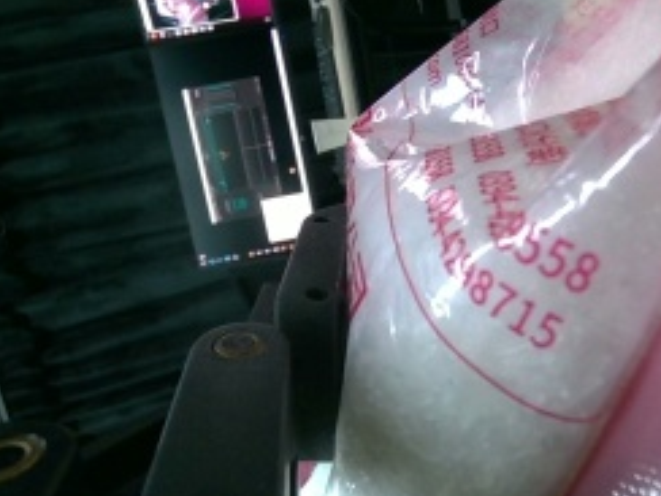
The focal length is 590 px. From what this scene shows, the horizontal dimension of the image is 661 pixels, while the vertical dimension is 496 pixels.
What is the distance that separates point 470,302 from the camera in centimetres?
6.6

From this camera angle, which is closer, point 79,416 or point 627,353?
point 627,353

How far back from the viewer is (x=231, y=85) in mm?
1908

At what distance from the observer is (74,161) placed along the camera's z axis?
92.82 inches

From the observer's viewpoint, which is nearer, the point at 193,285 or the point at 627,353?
the point at 627,353

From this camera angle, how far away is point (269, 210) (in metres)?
1.953

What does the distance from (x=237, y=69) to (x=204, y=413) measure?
1944 mm

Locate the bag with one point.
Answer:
(524, 337)

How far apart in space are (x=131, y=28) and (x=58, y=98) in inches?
15.22

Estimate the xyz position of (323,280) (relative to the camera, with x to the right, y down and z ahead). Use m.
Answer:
(-0.001, 0.005, 0.096)

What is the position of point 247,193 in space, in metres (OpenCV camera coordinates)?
(-0.261, -0.176, 1.953)

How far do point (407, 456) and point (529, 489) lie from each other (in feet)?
0.051

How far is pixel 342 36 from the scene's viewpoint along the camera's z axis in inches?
54.15

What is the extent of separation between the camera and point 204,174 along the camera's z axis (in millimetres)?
1959

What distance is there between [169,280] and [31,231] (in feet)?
1.821

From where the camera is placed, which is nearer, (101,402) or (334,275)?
(334,275)

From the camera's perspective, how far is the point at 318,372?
0.281 feet

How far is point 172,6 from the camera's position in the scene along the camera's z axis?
6.114ft
